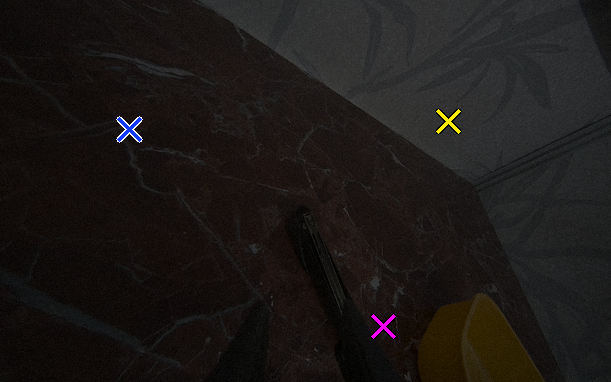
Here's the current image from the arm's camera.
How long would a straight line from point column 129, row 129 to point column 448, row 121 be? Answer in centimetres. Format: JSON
{"result_cm": 68.5}

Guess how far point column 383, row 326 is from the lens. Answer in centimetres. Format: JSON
{"result_cm": 26.4}

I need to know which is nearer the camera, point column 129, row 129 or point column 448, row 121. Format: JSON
{"result": "point column 129, row 129"}

